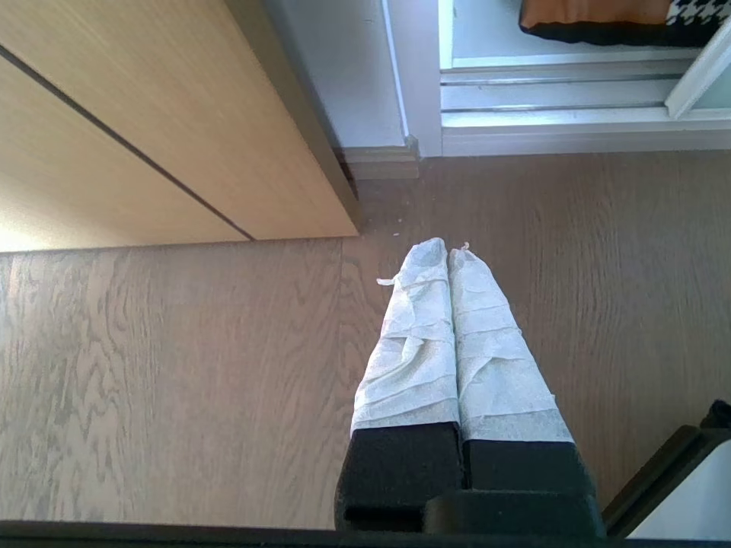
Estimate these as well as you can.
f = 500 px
Operator: Camera-to-light wooden door near (94,134) range in meters?
Robot: 0.435
Operator: Camera-to-spot at (723,100) range in meters?
Robot: 0.591
Operator: Camera-to-spot at (581,138) range in meters?
Robot: 0.675
Operator: Camera-to-spot at (36,270) range in meters?
Robot: 0.783
Operator: Camera-to-spot at (191,374) range in meters?
Robot: 0.711
Operator: Camera-to-spot at (452,62) range in meters?
Robot: 0.687
Operator: Camera-to-spot at (343,361) range in meters?
Robot: 0.685
Operator: Checking: how far is the spot at (438,52) from my camera right now in meters?
Robot: 0.511
